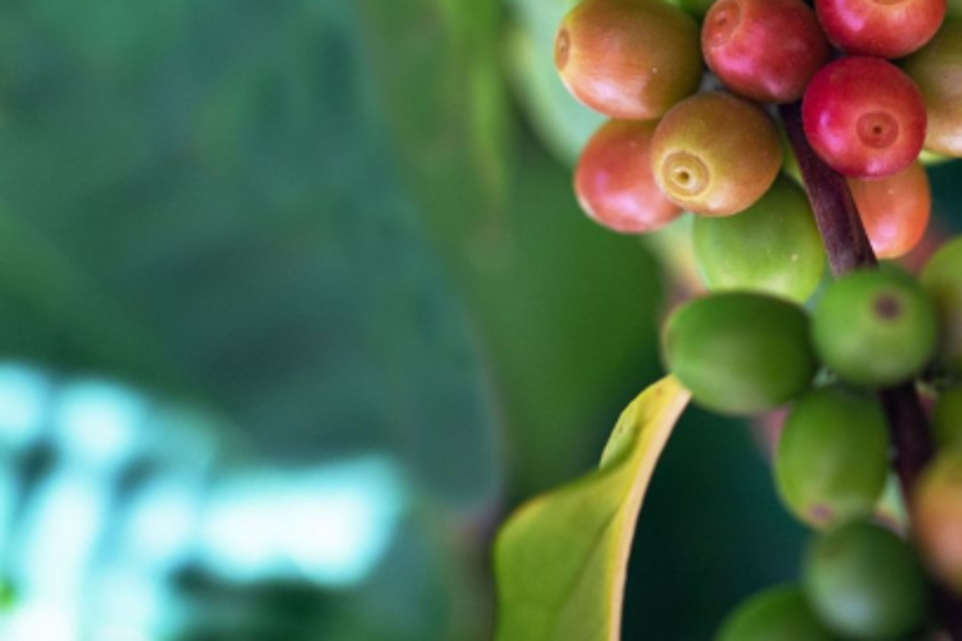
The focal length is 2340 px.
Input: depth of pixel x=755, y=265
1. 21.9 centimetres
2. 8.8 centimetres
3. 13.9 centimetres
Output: 1.
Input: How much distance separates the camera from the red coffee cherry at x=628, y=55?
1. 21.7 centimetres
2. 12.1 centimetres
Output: 1.
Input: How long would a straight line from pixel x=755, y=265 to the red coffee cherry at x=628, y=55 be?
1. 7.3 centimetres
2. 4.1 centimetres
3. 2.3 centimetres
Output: 3.
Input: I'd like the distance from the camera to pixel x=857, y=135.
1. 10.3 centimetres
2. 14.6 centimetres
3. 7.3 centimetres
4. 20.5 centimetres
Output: 4.
